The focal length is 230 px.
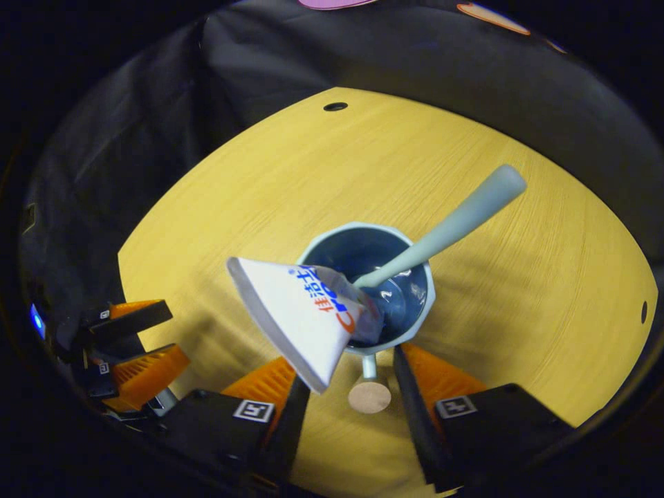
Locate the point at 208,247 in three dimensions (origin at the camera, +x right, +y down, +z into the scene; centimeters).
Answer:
(-18.0, -0.4, 28.9)

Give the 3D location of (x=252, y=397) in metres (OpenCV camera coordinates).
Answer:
(-0.037, 0.072, 0.072)

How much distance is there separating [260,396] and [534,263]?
277 mm

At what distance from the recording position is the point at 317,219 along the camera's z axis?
262 mm

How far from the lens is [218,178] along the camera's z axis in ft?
1.19

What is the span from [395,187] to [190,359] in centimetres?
36.9

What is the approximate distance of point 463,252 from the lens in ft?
0.66

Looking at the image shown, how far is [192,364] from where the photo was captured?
0.21 metres

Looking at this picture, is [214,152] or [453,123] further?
[214,152]

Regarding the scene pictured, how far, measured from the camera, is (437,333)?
0.17 metres

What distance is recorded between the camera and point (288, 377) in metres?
0.09

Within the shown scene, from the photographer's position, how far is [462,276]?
0.19 metres

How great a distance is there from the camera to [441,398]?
6.3 centimetres

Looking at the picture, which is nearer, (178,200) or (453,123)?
(453,123)

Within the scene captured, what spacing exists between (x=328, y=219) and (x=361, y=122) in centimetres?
24.8

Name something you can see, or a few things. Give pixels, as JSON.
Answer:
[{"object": "cup", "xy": [366, 290]}, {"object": "toothbrush", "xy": [447, 225]}, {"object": "toothpaste", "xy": [301, 317]}, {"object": "small round disc", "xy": [369, 398]}]

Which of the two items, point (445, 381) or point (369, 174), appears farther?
point (369, 174)

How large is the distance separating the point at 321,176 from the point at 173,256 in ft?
0.93
